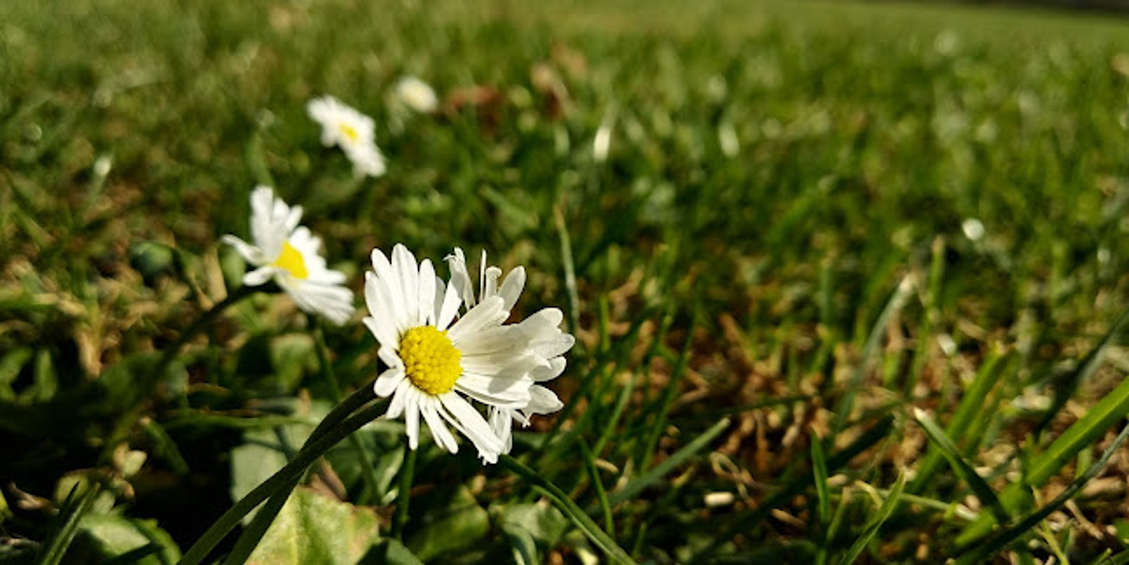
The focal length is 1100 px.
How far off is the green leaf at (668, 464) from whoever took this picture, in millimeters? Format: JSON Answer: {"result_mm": 133}
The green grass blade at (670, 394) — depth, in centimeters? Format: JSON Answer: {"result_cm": 14.2}
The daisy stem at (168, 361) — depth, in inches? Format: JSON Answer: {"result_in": 4.9}
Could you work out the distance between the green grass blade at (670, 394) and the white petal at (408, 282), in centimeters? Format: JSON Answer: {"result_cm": 4.6}
